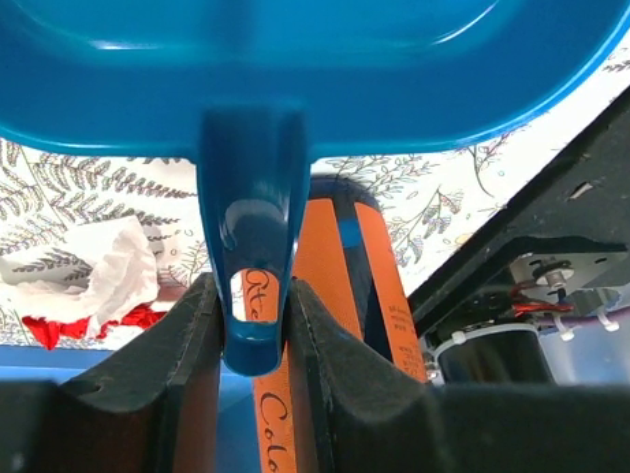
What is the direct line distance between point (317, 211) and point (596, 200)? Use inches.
My estimate is 5.6 inches.
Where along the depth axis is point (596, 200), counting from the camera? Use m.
Point (596, 200) sits about 0.249 metres away.
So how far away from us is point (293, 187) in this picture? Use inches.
Depth: 3.8 inches.
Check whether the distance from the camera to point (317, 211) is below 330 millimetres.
Yes
